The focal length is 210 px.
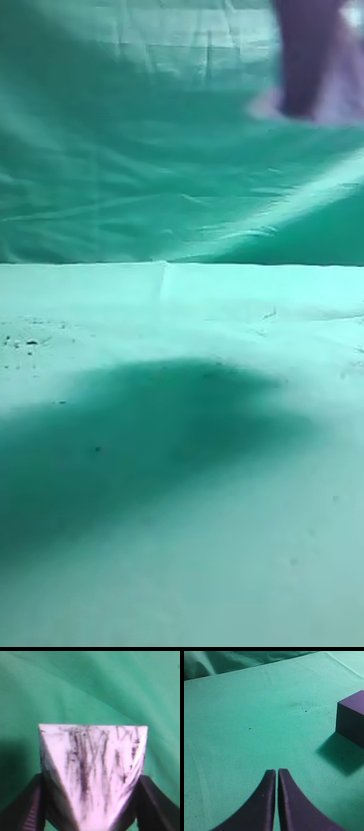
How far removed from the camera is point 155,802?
0.089 m

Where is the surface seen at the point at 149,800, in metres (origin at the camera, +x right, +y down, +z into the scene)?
(0.025, 0.025, 0.093)

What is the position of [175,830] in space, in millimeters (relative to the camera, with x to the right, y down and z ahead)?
(27, 29, 71)

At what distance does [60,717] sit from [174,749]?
0.145 m

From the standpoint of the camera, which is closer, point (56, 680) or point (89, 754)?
point (89, 754)

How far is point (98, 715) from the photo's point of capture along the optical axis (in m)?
0.253

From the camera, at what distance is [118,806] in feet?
0.323

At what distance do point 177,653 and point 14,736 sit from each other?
0.694 ft

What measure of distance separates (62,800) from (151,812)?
0.039 meters

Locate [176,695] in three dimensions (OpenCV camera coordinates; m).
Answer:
(0.103, -0.055, 0.254)

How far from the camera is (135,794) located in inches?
4.18

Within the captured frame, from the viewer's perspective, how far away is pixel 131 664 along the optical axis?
0.245 metres

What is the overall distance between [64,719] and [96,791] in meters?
0.163

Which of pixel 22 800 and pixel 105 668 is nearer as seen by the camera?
pixel 22 800

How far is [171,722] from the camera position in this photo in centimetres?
26.0

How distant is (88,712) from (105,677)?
45 mm

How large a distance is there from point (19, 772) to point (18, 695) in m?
0.087

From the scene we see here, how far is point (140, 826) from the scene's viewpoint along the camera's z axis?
0.342ft

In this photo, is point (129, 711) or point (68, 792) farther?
point (129, 711)

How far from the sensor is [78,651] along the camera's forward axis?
0.238 m

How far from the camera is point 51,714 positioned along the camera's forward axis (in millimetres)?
249
